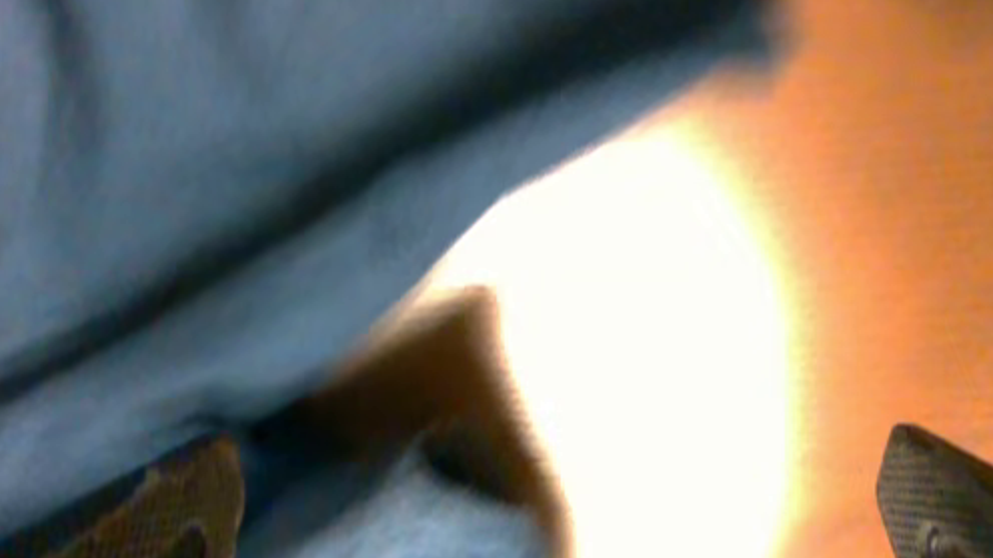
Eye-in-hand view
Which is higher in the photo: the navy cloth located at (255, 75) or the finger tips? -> the navy cloth located at (255, 75)
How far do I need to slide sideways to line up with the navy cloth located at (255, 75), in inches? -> 3.2 inches to the left
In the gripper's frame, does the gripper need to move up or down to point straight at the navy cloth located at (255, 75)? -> up
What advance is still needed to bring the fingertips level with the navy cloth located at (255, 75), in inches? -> 4.2 inches
